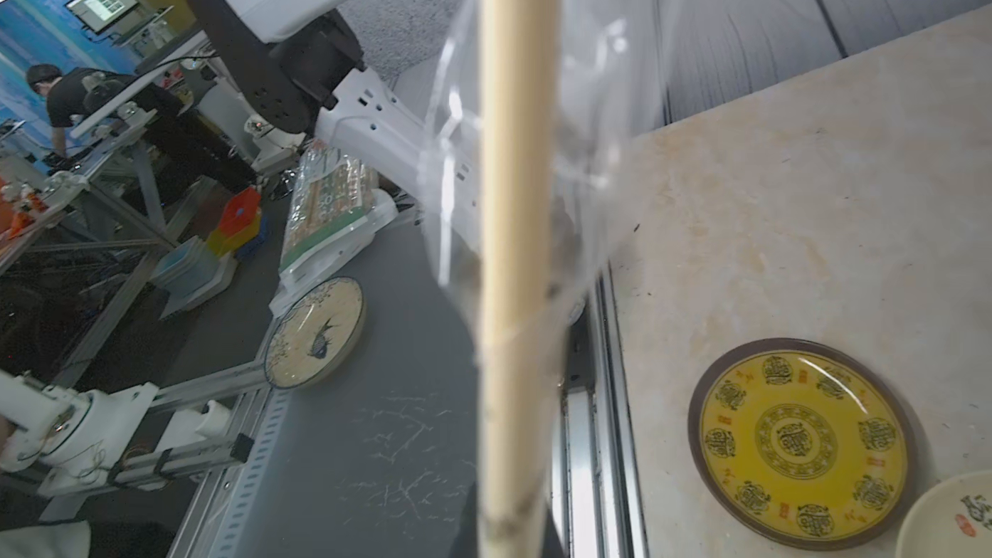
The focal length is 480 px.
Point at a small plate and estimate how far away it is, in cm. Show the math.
Pixel: (799, 431)
Edges: (747, 526), (855, 363)
Apparent size = sqrt((855 - 747)^2 + (526 - 363)^2) = 196 px
Actual size: about 14.6 cm
Distance from the camera = focal length * actual size / apparent size = 480 * 14.6 / 196 = 35.8 cm
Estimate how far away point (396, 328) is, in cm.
65.7
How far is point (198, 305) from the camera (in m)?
2.482
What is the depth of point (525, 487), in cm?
5.2
